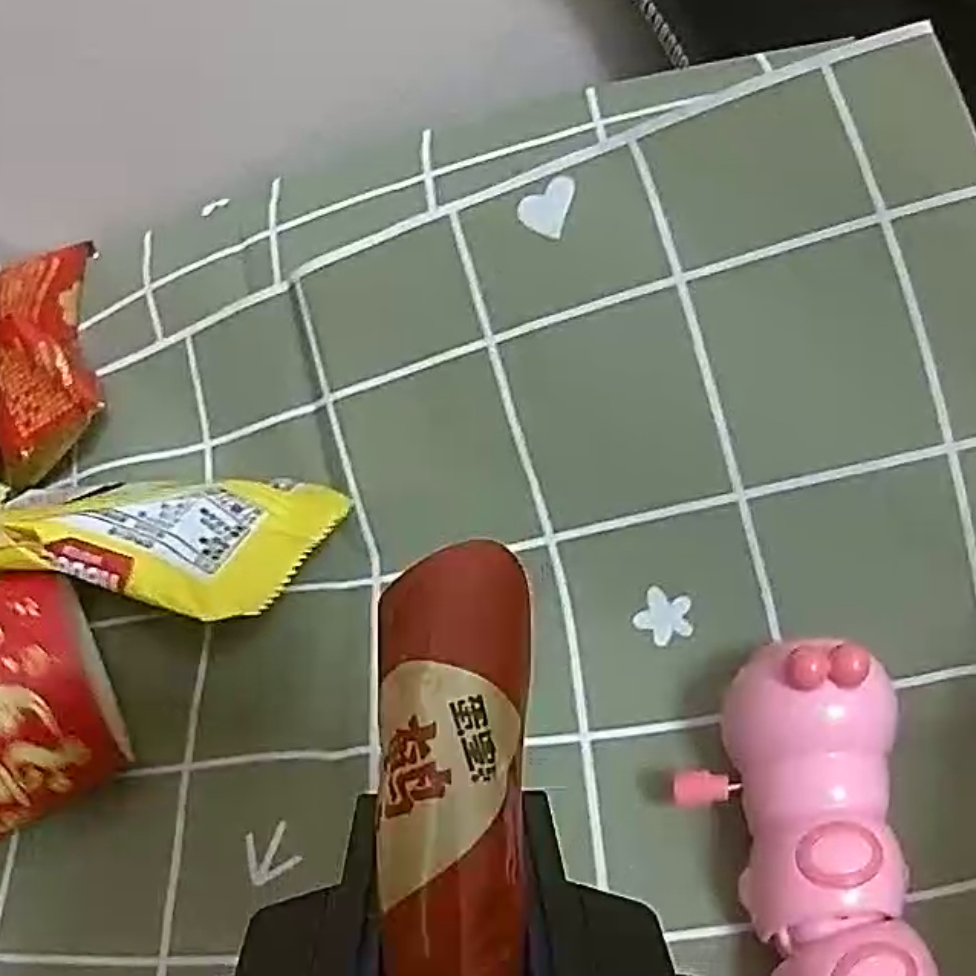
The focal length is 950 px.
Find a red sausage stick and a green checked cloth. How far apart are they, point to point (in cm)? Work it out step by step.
Red sausage stick: at (458, 615), depth ≈ 10.4 cm
Green checked cloth: at (687, 338), depth ≈ 20.0 cm
Offset in the image plane ≈ 7.8 cm
Depth offset = 20.0 - 10.4 = 9.6 cm
Total distance = sqrt(offset in the image plane^2 + depth offset^2) = sqrt(7.8^2 + 9.6^2) = 12.4 cm
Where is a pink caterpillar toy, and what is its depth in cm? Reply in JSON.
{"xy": [806, 725], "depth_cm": 17.5}
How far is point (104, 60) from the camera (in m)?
0.243
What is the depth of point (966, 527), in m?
0.179
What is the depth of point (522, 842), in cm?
9.8
